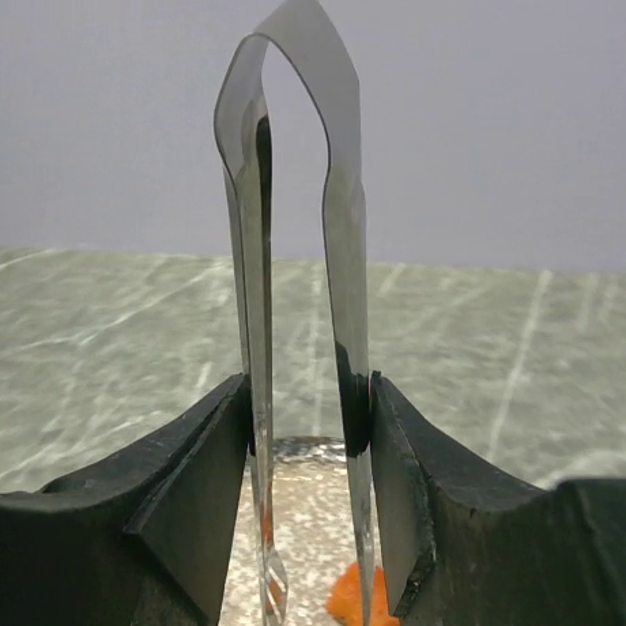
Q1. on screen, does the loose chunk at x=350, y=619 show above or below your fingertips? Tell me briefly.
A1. The loose chunk at x=350, y=619 appears below the fingertips in the picture.

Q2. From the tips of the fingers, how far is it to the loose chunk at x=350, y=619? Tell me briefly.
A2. It's 21.5 centimeters.

